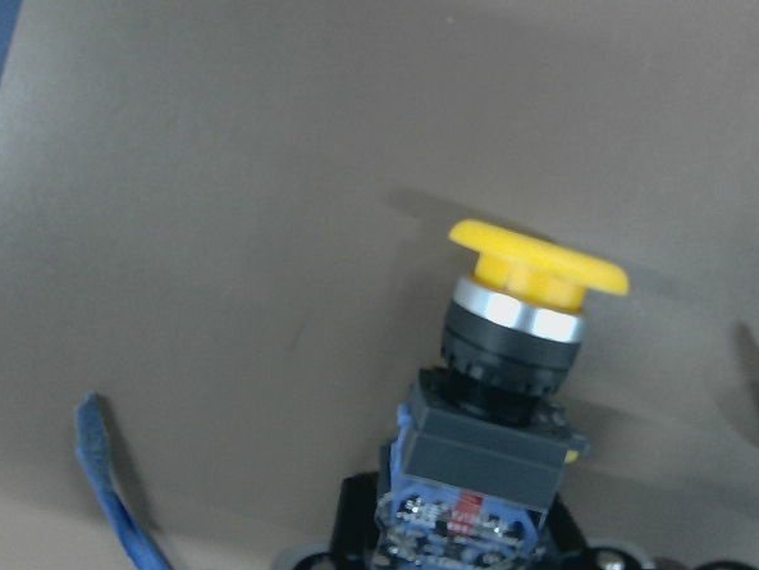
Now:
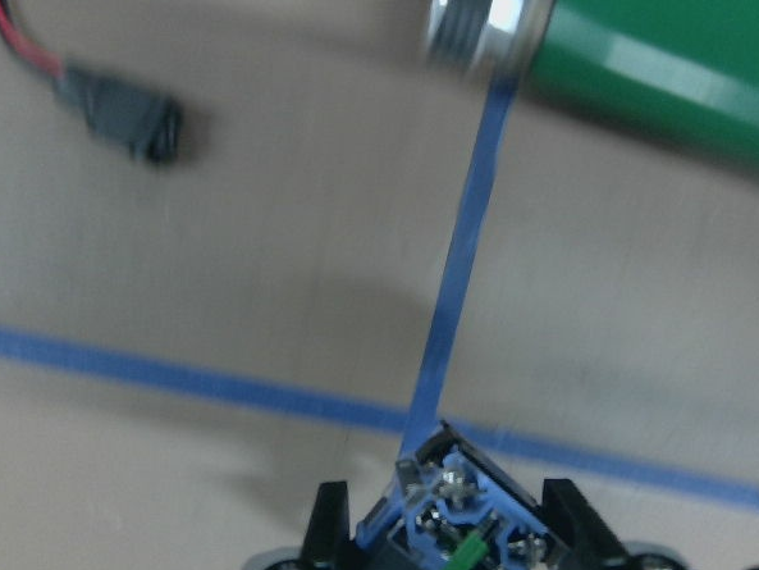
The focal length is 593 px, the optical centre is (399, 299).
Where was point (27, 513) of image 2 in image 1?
[531, 29]
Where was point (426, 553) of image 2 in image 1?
on the gripper
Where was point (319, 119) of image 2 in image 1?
out of view
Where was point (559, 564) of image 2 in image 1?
on the gripper
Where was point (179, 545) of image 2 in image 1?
[722, 122]
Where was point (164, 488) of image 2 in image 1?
[721, 29]
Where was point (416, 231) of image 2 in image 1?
out of view
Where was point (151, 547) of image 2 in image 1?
[684, 118]
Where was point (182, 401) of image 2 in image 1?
out of view
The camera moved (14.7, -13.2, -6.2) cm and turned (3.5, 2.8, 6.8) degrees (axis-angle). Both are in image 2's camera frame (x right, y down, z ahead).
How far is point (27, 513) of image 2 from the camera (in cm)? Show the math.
In image 1: (531, 29)
Lens distortion: small
Corrected for the turn = (531, 29) rotated by (-3.5, -2.8, -6.8) degrees = (468, 62)
Shift in y = 62 - 513 = -451 px
Pixels from centre = 62 - 299 = -237 px
Depth = (focal length * move down - pixels from centre * move ahead) / shift = (593 * (-13.2) - (-237) * (-6.2)) / (-451) = (-7827.6 - 1469.4) / (-451) = -9297 / (-451) = 20.6 cm
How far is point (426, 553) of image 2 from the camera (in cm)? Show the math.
In image 1: it moves with the camera, so can't triangulate
Estimated depth ~ 11.4 cm
